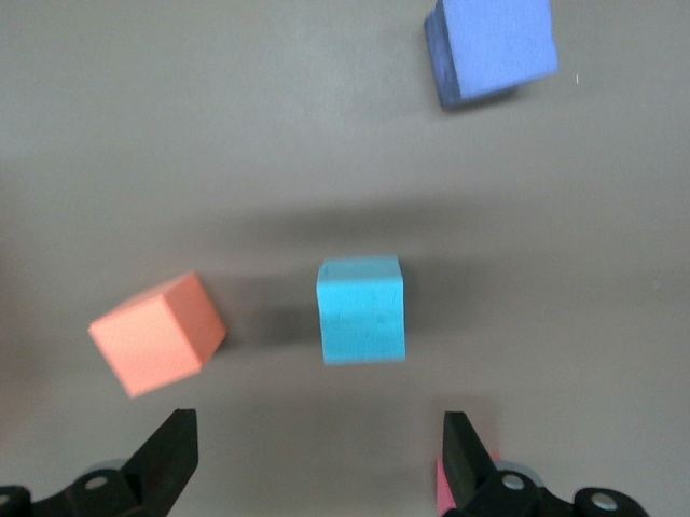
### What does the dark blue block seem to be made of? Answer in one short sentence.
It looks like painted wood.

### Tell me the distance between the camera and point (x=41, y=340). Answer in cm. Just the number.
36.2

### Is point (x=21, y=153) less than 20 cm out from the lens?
nope

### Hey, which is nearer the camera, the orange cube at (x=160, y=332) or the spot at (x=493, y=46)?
spot at (x=493, y=46)

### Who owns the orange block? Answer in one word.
Unknown

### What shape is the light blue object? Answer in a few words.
A cube

